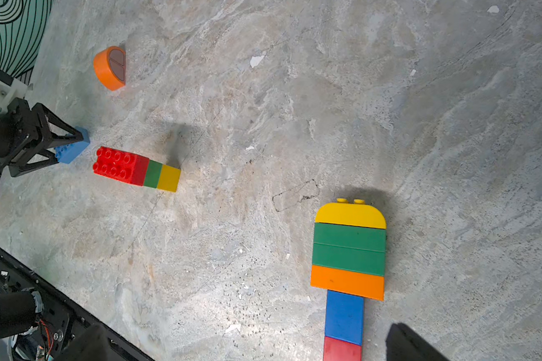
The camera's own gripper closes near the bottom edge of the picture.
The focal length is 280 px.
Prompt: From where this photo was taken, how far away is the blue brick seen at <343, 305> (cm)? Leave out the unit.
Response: 25.8

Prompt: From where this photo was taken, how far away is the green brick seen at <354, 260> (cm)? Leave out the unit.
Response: 25.9

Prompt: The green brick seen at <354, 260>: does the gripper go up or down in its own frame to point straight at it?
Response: down

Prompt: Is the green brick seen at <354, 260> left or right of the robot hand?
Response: right

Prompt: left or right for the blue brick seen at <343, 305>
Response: right

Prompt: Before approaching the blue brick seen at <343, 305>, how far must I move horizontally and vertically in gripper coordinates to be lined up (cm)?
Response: 9.2 right and 12.1 down

